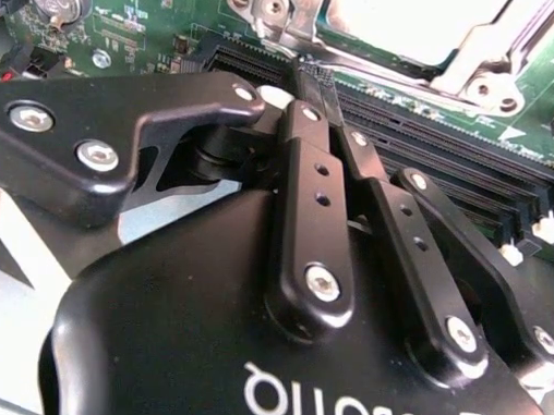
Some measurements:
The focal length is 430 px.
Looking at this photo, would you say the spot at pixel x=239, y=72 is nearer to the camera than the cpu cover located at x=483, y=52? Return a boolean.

False

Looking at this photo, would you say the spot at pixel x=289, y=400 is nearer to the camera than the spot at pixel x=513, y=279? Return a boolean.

True

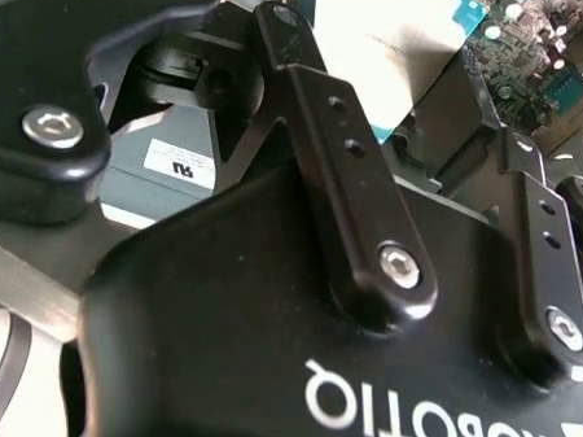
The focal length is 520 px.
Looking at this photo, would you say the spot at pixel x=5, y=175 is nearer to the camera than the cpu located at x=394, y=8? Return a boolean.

True

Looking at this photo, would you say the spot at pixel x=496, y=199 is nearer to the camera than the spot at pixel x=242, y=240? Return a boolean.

False

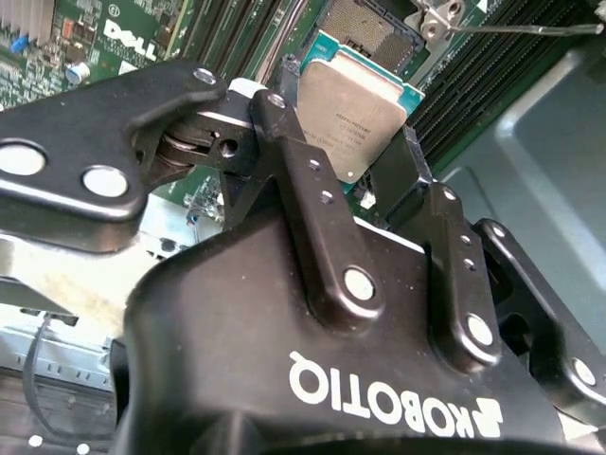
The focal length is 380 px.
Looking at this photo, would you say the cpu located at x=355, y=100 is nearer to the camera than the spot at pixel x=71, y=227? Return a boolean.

False

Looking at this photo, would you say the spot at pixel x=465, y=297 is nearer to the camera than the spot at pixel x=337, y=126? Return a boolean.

True

